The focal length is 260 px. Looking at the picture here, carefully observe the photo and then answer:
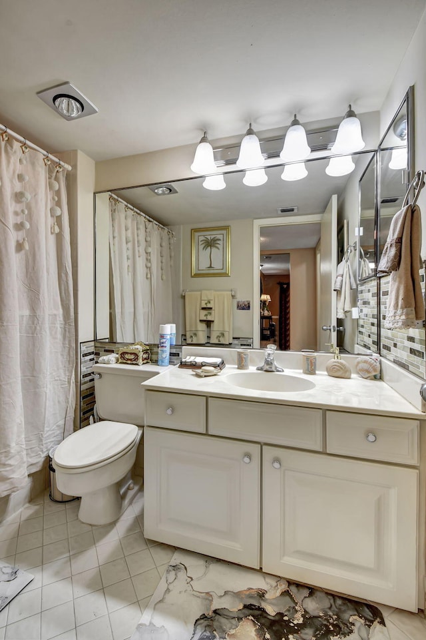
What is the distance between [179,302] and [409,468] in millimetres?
1340

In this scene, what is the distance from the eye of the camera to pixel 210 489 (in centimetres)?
112

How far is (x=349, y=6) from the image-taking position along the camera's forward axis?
87 centimetres

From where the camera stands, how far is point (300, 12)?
884 mm

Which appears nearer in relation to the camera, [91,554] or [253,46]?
[253,46]

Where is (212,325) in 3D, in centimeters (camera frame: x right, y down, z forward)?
(-1, 3, 163)

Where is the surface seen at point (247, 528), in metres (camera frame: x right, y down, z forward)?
(0.14, 0.86, 1.08)

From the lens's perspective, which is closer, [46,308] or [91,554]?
[91,554]

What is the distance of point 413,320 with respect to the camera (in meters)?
0.90

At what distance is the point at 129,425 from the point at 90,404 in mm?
462

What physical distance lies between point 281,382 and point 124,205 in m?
1.55

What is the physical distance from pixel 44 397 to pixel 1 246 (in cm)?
85

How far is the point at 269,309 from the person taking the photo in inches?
59.0

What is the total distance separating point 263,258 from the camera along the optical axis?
1.50m

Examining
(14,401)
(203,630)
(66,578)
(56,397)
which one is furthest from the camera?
(56,397)

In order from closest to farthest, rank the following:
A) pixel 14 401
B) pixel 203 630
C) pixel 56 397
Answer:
pixel 203 630
pixel 14 401
pixel 56 397

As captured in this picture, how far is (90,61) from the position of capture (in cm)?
108

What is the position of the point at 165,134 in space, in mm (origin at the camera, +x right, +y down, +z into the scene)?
(-274, -1067, 1508)

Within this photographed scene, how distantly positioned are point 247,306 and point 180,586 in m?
1.30

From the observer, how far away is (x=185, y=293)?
1.67 m

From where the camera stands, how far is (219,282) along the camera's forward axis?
1.60 metres

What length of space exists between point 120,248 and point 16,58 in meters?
0.98

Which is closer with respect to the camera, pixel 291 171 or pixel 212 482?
pixel 212 482
